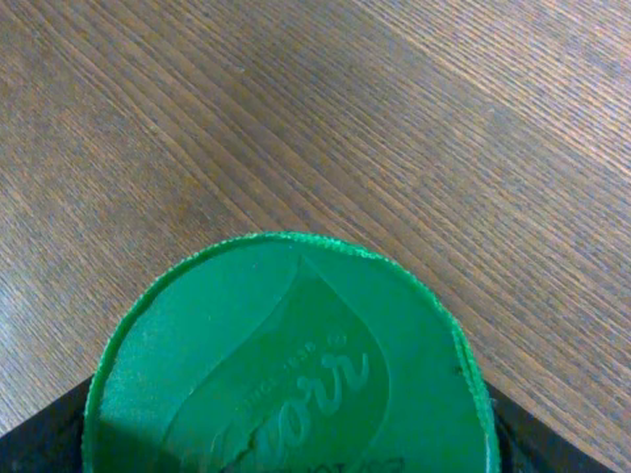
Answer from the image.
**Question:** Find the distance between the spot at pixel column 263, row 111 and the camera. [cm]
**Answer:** 17.5

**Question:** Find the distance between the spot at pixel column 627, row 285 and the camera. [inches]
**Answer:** 6.1

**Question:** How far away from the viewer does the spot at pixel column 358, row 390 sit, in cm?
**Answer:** 6.7

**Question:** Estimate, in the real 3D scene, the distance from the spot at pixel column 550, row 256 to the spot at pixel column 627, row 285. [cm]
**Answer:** 2.6

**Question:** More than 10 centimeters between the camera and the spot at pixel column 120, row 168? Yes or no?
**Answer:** yes

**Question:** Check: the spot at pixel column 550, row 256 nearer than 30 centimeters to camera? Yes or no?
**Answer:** yes

